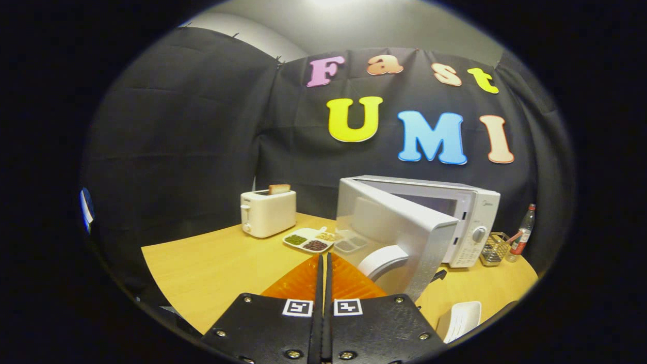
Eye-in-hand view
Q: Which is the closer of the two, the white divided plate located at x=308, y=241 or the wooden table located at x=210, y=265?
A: For the white divided plate located at x=308, y=241 versus the wooden table located at x=210, y=265, closer to the camera is the wooden table.
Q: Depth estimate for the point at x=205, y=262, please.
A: The point at x=205, y=262 is at a depth of 312 millimeters.
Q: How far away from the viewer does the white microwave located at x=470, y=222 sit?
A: The distance from the camera to the white microwave located at x=470, y=222 comes out to 257 millimeters.
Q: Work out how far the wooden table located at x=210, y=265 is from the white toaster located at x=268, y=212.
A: The direct distance between the wooden table located at x=210, y=265 and the white toaster located at x=268, y=212 works out to 281 millimeters.
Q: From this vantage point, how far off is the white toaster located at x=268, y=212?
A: In this image, the depth of the white toaster located at x=268, y=212 is roughly 538 millimeters.
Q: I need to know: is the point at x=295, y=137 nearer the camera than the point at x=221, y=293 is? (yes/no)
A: No
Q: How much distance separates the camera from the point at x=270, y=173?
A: The camera is separated from the point at x=270, y=173 by 992 millimeters.
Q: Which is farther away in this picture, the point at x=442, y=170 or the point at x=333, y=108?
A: Of the pair the point at x=442, y=170 and the point at x=333, y=108, the one farther out is the point at x=333, y=108.
